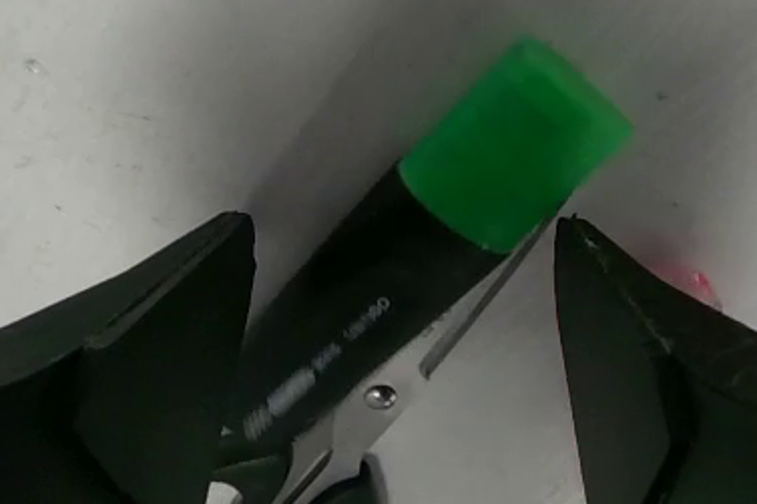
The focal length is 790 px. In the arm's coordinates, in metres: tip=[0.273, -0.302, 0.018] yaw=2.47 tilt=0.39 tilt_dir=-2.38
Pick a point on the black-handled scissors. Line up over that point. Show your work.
Black-handled scissors: at (308, 488)
Spot straight below the gripper: (400, 232)
Offset right in the image ≈ -0.025 m
Offset up in the image ≈ -0.080 m
Image right, in the arm's axes = (cos(yaw), sin(yaw)) = (cos(2.47), sin(2.47)) = (-0.783, 0.622)
Image up, in the arm's axes = (-sin(yaw), cos(yaw)) = (-0.622, -0.783)
Move = offset right × image right + offset up × image up = -0.025 × (-0.783, 0.622) + (-0.080) × (-0.622, -0.783) = (0.069, 0.047) m
Target = tip + move = (0.273, -0.302) + (0.069, 0.047) = (0.342, -0.255) m
Length of the move = √(0.069² + 0.047²) = 0.083 m
Lined up before the move (within 0.02 m)? 0.083 ≥ 0.02, so no
